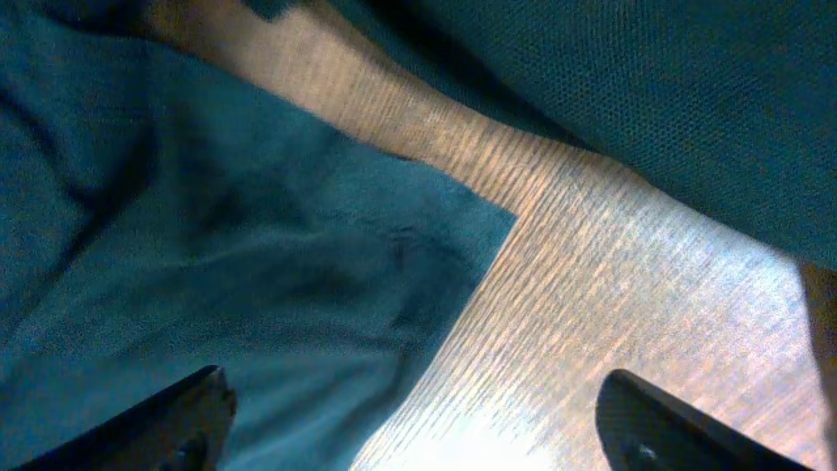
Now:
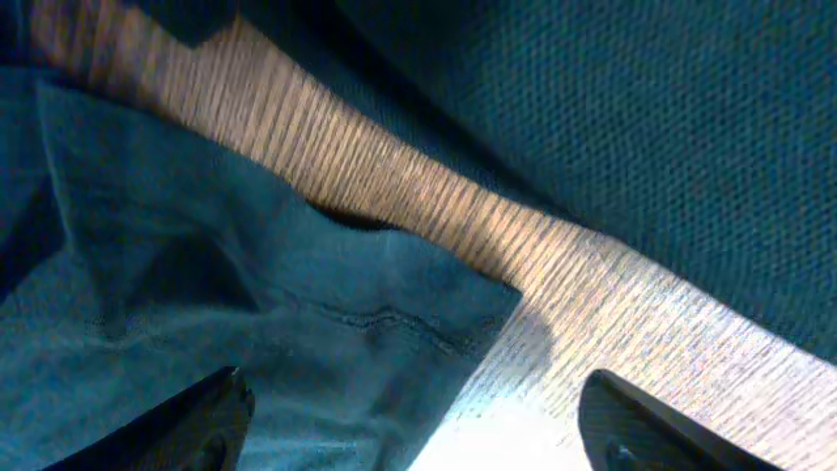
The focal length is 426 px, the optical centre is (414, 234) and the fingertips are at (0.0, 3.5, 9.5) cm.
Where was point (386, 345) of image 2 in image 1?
[408, 262]
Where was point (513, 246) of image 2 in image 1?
[510, 179]
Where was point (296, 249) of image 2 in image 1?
[344, 173]
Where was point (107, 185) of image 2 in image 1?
[196, 126]
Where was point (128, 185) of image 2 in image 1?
[214, 126]
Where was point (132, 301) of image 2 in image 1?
[212, 225]
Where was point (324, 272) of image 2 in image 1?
[365, 192]
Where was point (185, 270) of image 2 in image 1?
[253, 197]
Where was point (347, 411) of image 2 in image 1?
[374, 324]
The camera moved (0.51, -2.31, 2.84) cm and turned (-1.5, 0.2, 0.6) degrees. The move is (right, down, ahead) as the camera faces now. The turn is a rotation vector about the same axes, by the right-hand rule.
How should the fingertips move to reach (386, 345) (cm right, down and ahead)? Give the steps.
Match in image 1: (408, 262)
Lens distortion: small
With the camera's turn undone = (408, 262) rotated by (1.5, -0.2, -0.6) degrees = (407, 251)
Shift in y = 251 − 345 = -94 px
Pixels from centre = 251 − 234 = 17 px
Depth = (focal length × move down − pixels from centre × move ahead) ÷ shift = (426 × (-2.31) − 17 × 2.84) ÷ (-94) = (-984.06 − 48.28) ÷ (-94) = -1032.34 ÷ (-94) = 11.0 cm
Right of the camera = (x − centre x) × depth ÷ focal length = (386 − 414) × 11.0 ÷ 426 = -0.7 cm
Down from the camera = (y − centre y) × depth ÷ focal length = (345 − 234) × 11.0 ÷ 426 = 2.9 cm
Offset = (right, down, depth) − fingertips = (-0.7, 2.9, 11.0) − (0.0, 3.5, 9.5) = (-0.7, -0.6, 1.5) cm
Between the fingers? no
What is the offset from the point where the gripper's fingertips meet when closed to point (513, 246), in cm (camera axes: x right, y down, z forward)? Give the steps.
Match in image 1: (510, 179)
Lens distortion: small
With the camera's turn undone = (510, 179) rotated by (1.5, -0.2, -0.6) degrees = (508, 167)
Shift in y = 167 − 246 = -79 px
Pixels from centre = 167 − 234 = -67 px
Depth = (focal length × move down − pixels from centre × move ahead) ÷ shift = (426 × (-2.31) − (-67) × 2.84) ÷ (-79) = (-984.06 − (-190.28)) ÷ (-79) = -793.78 ÷ (-79) = 10.0 cm
Right of the camera = (x − centre x) × depth ÷ focal length = (513 − 414) × 10.0 ÷ 426 = 2.3 cm
Down from the camera = (y − centre y) × depth ÷ focal length = (246 − 234) × 10.0 ÷ 426 = 0.3 cm
Offset = (right, down, depth) − fingertips = (2.3, 0.3, 10.0) − (0.0, 3.5, 9.5) = (2.3, -3.2, 0.5) cm
Between the fingers? no
